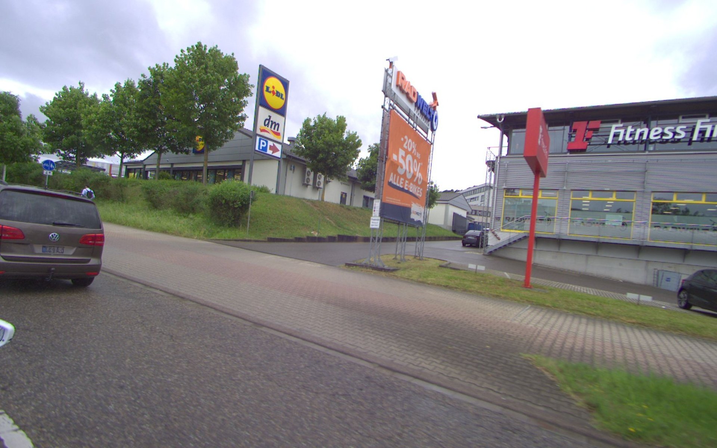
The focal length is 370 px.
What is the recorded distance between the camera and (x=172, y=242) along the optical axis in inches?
601

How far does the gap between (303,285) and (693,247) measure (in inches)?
850

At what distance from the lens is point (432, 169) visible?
18149 millimetres

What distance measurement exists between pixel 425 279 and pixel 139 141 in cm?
3145

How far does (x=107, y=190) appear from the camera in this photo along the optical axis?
28.1 metres

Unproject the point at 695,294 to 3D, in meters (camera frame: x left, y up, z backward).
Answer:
(-10.76, -1.86, -11.81)

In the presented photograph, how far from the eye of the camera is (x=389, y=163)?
1341 centimetres

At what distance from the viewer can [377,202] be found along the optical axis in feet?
43.9

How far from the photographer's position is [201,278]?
8681mm

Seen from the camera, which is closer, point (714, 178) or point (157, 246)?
point (157, 246)

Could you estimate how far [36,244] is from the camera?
16.7ft

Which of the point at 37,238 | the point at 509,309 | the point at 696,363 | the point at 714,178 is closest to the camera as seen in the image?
the point at 37,238

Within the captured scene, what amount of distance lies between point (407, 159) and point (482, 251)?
16.8 m

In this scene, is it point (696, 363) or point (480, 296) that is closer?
point (696, 363)

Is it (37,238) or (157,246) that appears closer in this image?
(37,238)

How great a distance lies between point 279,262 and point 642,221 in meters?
21.5

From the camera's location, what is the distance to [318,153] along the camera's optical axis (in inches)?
1170

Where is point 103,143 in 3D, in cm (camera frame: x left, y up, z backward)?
(2518, 859, -3615)

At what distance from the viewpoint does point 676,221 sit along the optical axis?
2111 centimetres

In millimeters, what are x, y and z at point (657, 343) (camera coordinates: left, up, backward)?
(-5693, -2013, -7045)

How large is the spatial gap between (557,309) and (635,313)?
185cm

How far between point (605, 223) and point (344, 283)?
20.3 meters

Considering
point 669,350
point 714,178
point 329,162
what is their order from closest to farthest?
point 669,350 → point 714,178 → point 329,162
